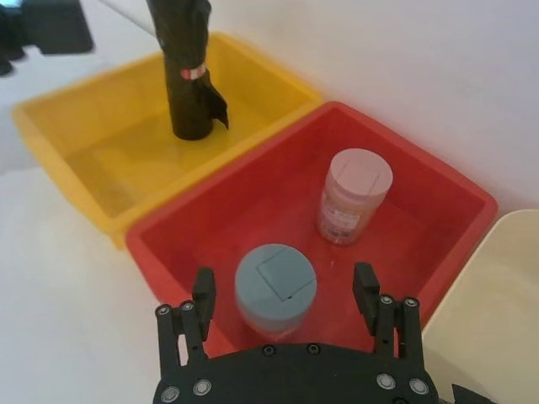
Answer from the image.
width of the thing at <354, 198>? Don't use digits.
Answer: five centimetres
Of the two, the thing at <354, 198> and the blue-lidded jar at <275, 287>, which is closest to the camera?
Answer: the blue-lidded jar
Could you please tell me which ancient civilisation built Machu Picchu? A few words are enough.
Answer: The Inca civilisation
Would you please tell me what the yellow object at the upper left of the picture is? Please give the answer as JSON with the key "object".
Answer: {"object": "yellow plastic bin"}
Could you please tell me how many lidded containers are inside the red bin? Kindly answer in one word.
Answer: Two
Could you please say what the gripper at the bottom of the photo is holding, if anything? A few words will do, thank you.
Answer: Nothing; its jaws are open
